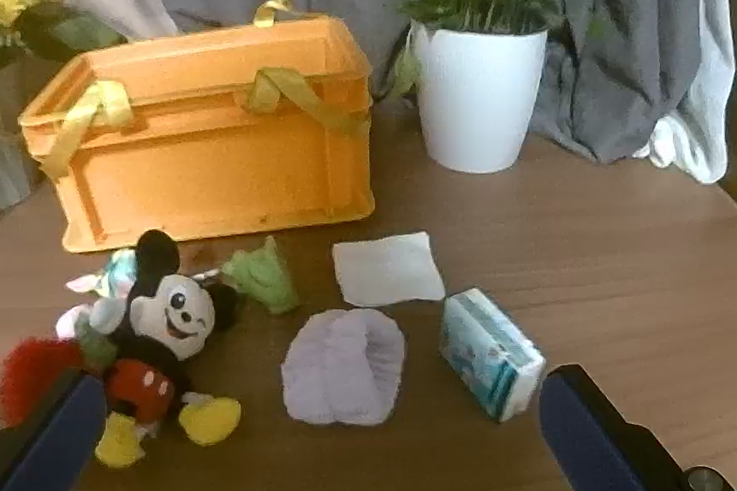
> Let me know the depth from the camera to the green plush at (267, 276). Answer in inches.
14.2
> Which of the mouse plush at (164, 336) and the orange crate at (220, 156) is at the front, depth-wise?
mouse plush
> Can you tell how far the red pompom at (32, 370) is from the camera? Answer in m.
0.275
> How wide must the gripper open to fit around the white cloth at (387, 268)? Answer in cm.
8.0
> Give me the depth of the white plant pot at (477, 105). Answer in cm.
47.9
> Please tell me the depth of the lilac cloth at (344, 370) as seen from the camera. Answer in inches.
11.0
